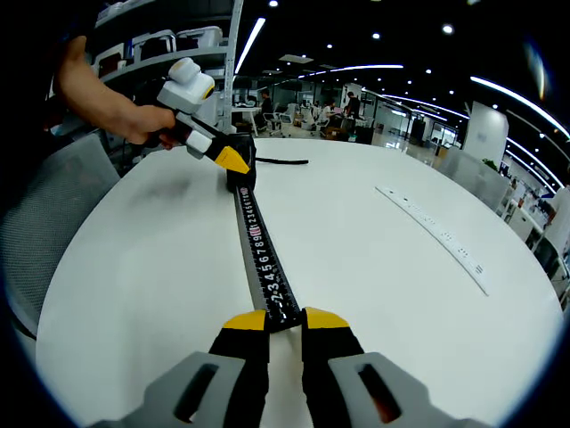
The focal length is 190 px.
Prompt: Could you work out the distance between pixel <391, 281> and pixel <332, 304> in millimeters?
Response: Approx. 72 millimetres

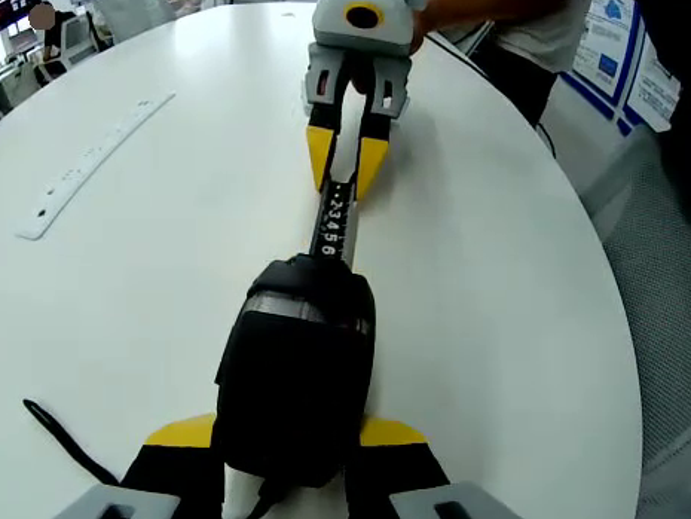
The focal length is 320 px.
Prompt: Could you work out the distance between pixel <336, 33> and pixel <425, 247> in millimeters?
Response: Approx. 175 millimetres

